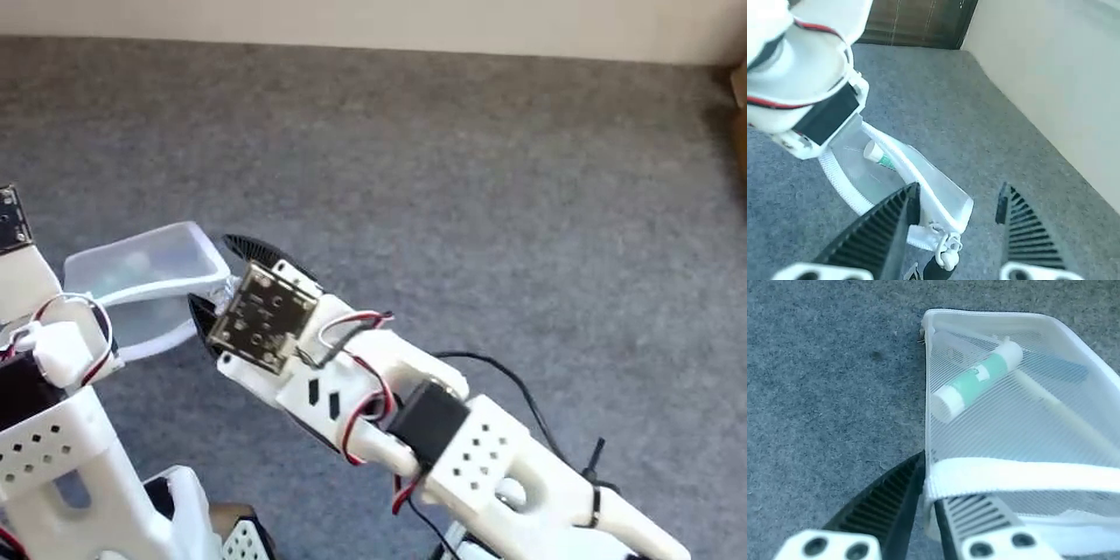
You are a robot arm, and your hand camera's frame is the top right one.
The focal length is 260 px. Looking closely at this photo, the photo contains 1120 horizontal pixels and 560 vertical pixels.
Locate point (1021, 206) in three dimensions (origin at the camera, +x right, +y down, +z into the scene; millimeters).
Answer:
(33, 27, 106)

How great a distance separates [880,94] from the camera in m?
0.472

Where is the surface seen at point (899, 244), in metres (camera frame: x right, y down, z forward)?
(-0.016, 0.040, 0.102)

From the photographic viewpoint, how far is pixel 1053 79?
0.502 metres

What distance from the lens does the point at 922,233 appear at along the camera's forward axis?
17.2 centimetres

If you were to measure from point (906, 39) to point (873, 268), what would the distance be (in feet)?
2.155

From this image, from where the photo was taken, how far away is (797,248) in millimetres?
261

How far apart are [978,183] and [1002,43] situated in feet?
1.182

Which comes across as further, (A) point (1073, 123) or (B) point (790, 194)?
(A) point (1073, 123)

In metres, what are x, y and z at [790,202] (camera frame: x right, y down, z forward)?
(-0.165, 0.069, 0.291)

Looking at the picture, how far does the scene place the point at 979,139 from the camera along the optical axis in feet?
1.519

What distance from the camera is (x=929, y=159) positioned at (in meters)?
0.394

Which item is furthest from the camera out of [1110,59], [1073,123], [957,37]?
[957,37]

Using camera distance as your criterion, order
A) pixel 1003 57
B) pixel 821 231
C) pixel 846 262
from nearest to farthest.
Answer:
pixel 846 262 < pixel 821 231 < pixel 1003 57

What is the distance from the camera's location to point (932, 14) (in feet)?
2.124

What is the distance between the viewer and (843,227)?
11.37 inches

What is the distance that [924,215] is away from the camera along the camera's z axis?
0.171 m

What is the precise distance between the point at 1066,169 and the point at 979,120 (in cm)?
17.8

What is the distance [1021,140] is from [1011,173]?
0.098m

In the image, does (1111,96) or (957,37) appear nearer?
(1111,96)

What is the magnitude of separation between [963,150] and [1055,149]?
0.202 meters

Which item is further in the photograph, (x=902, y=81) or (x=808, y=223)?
(x=902, y=81)

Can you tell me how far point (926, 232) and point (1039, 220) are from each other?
0.093 metres
